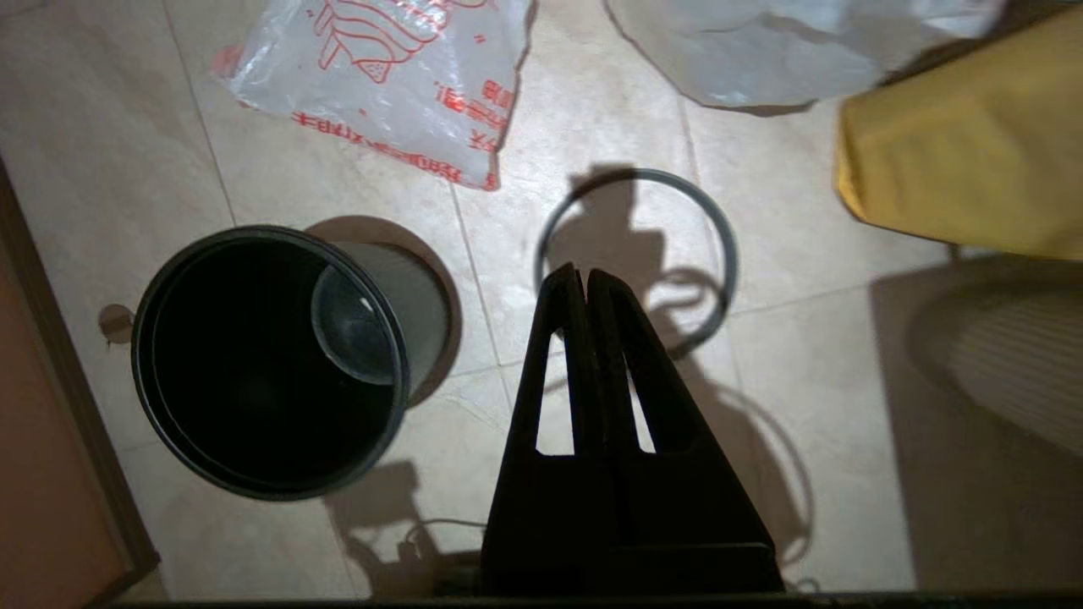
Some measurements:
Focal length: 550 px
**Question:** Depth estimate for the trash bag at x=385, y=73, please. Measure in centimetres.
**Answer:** Around 57.4 cm.

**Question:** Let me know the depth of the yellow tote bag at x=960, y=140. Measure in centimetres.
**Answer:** Maybe 46.4 cm.

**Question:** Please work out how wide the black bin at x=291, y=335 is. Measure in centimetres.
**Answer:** Roughly 25.7 cm.

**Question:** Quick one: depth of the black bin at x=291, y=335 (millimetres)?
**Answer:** It's roughly 696 mm from the lens.

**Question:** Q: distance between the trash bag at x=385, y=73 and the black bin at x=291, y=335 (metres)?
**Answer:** It comes to 0.346 m.

